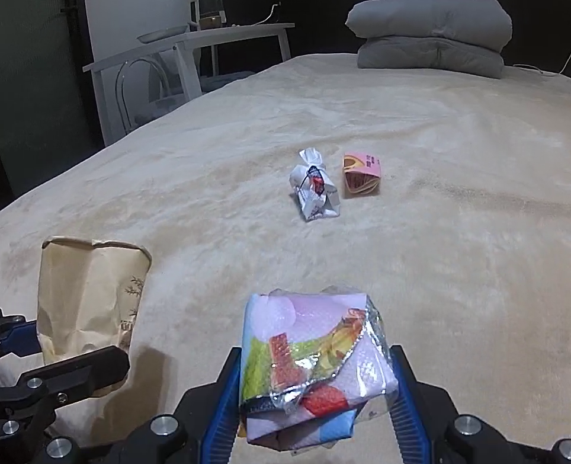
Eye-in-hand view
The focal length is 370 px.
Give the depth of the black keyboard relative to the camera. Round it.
no black keyboard in view
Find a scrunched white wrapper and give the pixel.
(315, 186)
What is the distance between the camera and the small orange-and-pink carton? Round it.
38 centimeters
